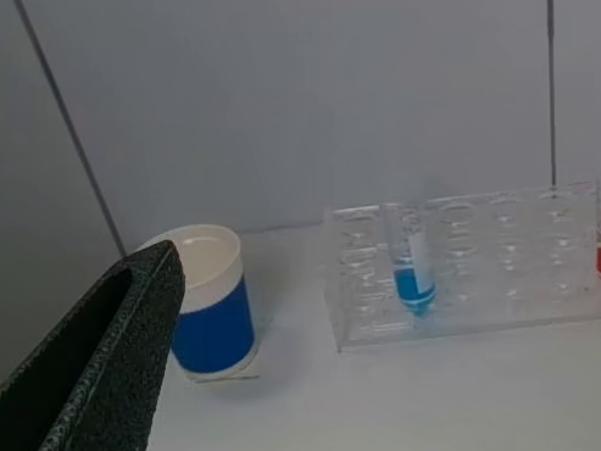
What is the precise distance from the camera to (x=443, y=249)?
632 millimetres

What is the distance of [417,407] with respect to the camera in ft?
1.701

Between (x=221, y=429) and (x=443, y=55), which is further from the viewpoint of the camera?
(x=443, y=55)

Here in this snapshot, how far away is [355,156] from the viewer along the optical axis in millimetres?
702

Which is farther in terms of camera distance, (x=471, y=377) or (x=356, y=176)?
(x=356, y=176)

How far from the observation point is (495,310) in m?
0.579

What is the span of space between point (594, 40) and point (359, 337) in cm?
30.3

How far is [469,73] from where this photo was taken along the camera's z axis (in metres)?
0.644

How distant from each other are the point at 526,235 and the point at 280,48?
0.249 m

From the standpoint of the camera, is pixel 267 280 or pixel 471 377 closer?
pixel 471 377

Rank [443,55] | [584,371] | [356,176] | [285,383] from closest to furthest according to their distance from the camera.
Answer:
1. [584,371]
2. [285,383]
3. [443,55]
4. [356,176]

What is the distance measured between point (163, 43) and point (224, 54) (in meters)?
0.048

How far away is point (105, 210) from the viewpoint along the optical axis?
2.554 ft

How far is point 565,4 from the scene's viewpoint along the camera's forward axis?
1.975ft

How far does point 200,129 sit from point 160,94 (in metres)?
0.043

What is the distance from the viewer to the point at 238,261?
1.827 ft

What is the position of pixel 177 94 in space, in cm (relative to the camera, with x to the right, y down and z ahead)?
(-9.8, -10.8, 69.1)

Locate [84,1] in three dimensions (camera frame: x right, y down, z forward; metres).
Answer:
(-0.162, -0.172, 0.659)

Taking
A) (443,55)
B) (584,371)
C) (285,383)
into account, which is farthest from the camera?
(443,55)

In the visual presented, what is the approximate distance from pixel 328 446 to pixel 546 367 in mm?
159

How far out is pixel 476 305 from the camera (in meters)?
0.587

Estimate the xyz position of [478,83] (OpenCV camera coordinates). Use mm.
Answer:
(149, -117, 647)

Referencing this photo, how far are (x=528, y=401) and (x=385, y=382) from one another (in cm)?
10.2
